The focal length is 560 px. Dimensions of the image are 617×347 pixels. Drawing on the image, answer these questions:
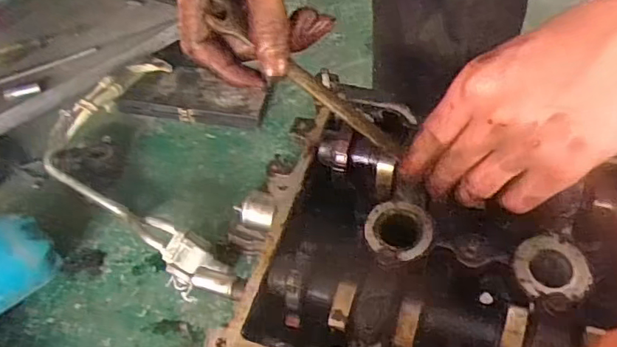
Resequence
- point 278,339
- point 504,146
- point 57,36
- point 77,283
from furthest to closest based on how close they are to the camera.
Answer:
point 57,36, point 77,283, point 278,339, point 504,146

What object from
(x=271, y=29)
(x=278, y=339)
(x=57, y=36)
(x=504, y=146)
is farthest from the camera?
(x=57, y=36)

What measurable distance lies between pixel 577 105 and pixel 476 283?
0.409 ft

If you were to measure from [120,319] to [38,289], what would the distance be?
0.453ft

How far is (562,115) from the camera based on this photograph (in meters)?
0.246

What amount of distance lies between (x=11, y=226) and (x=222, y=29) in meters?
0.713

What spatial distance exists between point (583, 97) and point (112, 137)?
1025 mm

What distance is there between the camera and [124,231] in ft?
3.255

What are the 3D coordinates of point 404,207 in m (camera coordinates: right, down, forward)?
(0.060, 0.021, 0.349)

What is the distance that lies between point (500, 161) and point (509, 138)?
0.051 feet

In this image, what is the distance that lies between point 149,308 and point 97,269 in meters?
0.133

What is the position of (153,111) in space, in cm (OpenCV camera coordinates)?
(-32.8, -13.1, 118.2)

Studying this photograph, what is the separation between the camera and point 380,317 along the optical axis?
0.299 metres

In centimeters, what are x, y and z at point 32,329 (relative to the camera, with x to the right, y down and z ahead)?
(-43.1, 24.4, 87.0)

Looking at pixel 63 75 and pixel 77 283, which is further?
pixel 63 75

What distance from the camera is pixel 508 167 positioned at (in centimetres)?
26.8

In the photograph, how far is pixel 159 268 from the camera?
37.89 inches

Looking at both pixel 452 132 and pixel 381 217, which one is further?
pixel 381 217

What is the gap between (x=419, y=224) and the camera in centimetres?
34.3

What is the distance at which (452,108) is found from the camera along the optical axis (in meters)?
0.274

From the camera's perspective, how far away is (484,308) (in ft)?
1.057

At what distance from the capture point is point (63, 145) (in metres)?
1.048

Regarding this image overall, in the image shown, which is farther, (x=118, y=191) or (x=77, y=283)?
(x=118, y=191)
